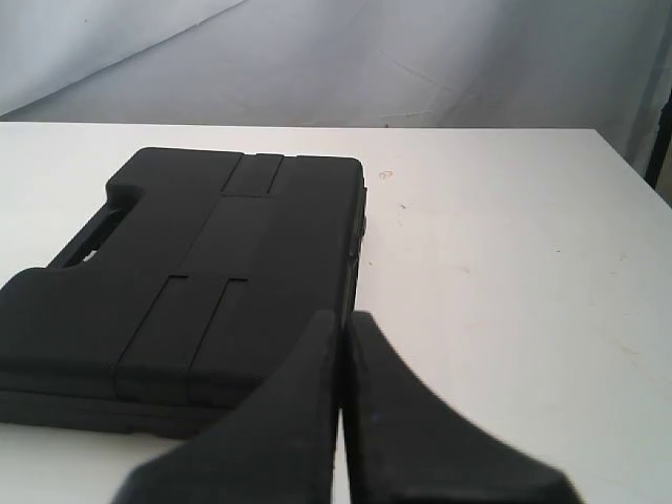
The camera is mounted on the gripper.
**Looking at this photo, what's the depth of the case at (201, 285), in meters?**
About 0.330 m.

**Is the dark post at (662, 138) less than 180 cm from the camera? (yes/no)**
Yes.

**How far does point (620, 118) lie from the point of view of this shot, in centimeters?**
About 102.7 cm.

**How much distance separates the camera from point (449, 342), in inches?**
About 14.8 in.

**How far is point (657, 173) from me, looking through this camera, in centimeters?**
About 101.6 cm.

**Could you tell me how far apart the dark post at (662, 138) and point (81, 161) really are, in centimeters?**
About 97.9 cm.

